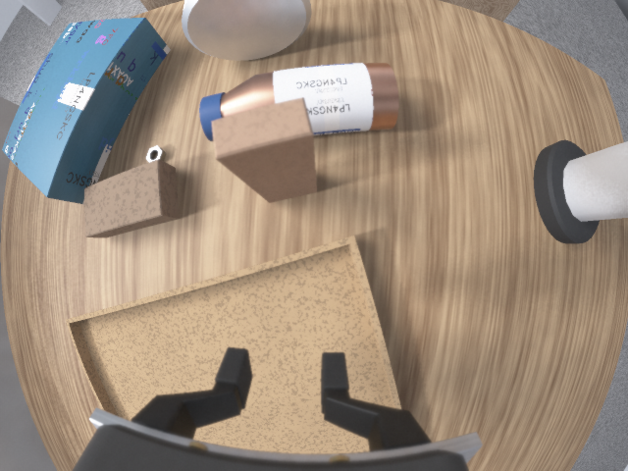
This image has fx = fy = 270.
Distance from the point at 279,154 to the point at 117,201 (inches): 5.4
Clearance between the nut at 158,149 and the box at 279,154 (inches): 3.2
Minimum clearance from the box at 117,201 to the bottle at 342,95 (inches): 1.4
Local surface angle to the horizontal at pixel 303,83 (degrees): 2
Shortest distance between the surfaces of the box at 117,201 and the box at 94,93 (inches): 0.5
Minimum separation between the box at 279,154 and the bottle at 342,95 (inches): 0.7
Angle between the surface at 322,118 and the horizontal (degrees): 59
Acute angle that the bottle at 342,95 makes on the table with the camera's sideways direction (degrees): 7
